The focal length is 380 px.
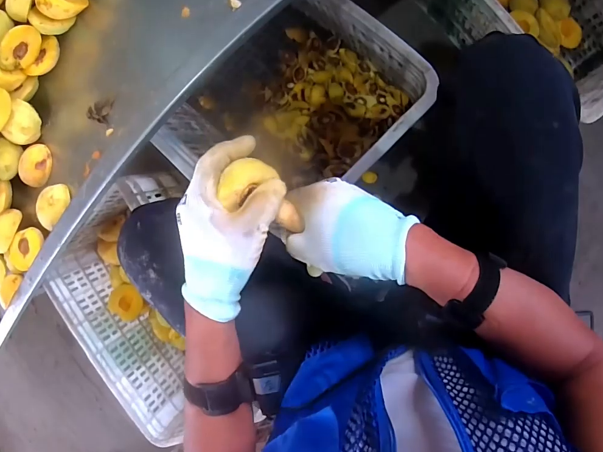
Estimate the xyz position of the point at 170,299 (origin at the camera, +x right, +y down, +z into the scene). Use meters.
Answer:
(-0.148, 0.082, 0.397)

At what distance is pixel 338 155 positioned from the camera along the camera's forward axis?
690 millimetres

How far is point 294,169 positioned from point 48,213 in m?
0.460

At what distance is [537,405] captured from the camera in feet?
0.705

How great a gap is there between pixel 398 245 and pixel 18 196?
602 millimetres

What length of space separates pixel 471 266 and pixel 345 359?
171mm

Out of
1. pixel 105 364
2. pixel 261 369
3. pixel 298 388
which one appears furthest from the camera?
pixel 105 364

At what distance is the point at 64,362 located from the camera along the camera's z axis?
1.125 m

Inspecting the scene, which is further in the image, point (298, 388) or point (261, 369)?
point (298, 388)

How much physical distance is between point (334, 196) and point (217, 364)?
0.183 meters

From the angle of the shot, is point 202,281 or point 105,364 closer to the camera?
point 202,281

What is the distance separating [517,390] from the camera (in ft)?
0.750

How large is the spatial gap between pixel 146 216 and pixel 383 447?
33.6 cm

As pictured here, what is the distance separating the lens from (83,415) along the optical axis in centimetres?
116.6

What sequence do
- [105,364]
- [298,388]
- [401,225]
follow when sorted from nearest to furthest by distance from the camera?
[401,225], [298,388], [105,364]

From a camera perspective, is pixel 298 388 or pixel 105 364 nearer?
pixel 298 388

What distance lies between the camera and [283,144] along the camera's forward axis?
734mm

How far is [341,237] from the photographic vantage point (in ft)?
0.984

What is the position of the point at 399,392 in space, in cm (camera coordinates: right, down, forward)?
(9.1, 14.1, 29.7)

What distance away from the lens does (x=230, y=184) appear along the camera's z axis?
0.315m

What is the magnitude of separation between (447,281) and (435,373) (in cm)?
7.8

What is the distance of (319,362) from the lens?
39.1cm

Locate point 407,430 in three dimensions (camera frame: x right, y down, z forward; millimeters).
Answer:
(88, 151, 248)
